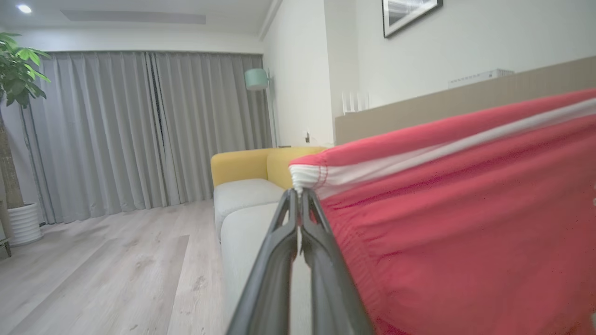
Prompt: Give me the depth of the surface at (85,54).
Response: Around 8.4 feet

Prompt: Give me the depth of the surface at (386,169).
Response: Around 0.4 feet

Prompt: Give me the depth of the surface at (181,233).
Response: Around 6.5 feet

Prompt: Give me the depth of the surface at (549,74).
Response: Around 2.0 feet

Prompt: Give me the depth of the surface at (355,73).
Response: Around 5.8 feet

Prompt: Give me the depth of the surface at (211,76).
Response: Around 10.2 feet

